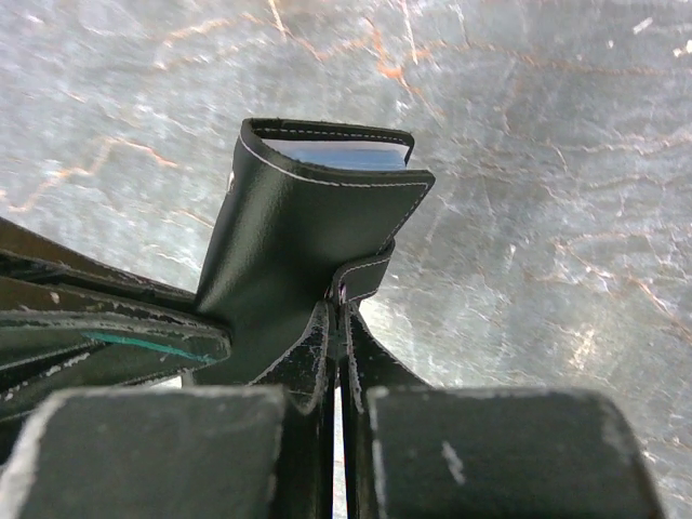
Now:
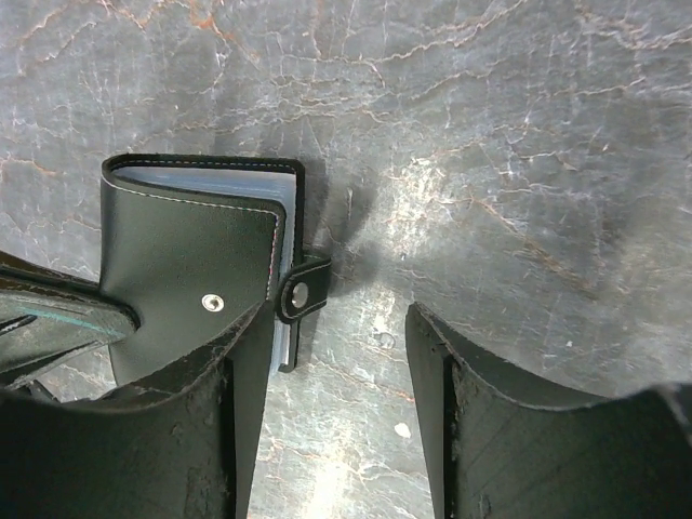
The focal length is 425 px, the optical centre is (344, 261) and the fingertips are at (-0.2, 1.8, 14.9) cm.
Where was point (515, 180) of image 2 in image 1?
[673, 269]
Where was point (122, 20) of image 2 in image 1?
[299, 48]
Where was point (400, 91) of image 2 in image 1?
[580, 177]
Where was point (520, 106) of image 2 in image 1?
[689, 213]
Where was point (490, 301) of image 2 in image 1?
[629, 363]
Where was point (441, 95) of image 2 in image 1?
[618, 189]
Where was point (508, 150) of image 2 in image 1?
[671, 245]
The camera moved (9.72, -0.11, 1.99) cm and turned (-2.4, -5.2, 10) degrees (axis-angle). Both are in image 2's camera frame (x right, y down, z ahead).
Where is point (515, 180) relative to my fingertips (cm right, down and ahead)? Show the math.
Same point in image 1: (673, 269)
Lens distortion: small
Without the rotation = (673, 269) rotated by (2.4, 5.2, -10) degrees = (735, 186)
Parallax in x = 735 − 515 = 220 px
Pixels from centre = 735 − 344 = 391 px
Depth = (focal length × move right − pixels from centre × move ahead) ÷ parallax = (425 × 9.72 − 391 × 1.99) ÷ 220 = (4131 − 778.09) ÷ 220 = 3352.91 ÷ 220 = 15.2 cm
Right of the camera = (x − centre x) × depth ÷ focal length = (515 − 344) × 15.2 ÷ 425 = 6.1 cm
Down from the camera = (y − centre y) × depth ÷ focal length = (180 − 261) × 15.2 ÷ 425 = -2.9 cm
From the fingertips = (right, down, depth) − fingertips = (6.1, -2.9, 15.2) − (-0.2, 1.8, 14.9) = (6.3, -4.7, 0.3) cm
Between the fingers? no
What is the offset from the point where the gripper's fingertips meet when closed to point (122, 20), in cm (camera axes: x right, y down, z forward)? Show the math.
Same point in image 1: (299, 48)
Lens distortion: small
Without the rotation = (299, 48) rotated by (2.4, 5.2, -10) degrees = (299, 35)
Parallax in x = 299 − 122 = 177 px
Pixels from centre = 299 − 344 = -45 px
Depth = (focal length × move right − pixels from centre × move ahead) ÷ parallax = (425 × 9.72 − (-45) × 1.99) ÷ 177 = (4131 − (-89.55)) ÷ 177 = 4220.55 ÷ 177 = 23.8 cm
Right of the camera ≈ -12.6 cm
Down from the camera ≈ -13.7 cm
From the fingertips = (right, down, depth) − fingertips = (-12.6, -13.7, 23.8) − (-0.2, 1.8, 14.9) = (-12.4, -15.5, 8.9) cm
Between the fingers? no
